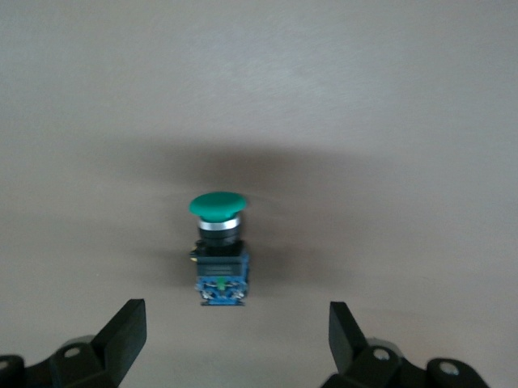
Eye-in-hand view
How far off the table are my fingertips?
3.3 inches

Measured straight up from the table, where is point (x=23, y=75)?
0.0 inches

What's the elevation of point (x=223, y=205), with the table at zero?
0.8 inches

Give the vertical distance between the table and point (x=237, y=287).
1.0 inches

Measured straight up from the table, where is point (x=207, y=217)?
0.9 inches

